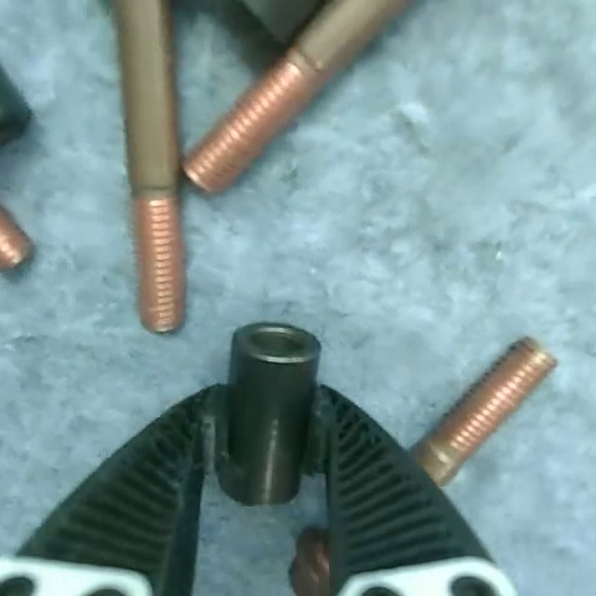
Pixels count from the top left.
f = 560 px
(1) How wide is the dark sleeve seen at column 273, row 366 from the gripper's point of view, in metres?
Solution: Approximately 0.020 m.
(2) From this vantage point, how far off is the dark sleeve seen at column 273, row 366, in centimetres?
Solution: It's about 10.1 cm away.
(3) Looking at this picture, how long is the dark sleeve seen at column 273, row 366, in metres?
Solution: That's around 0.035 m.
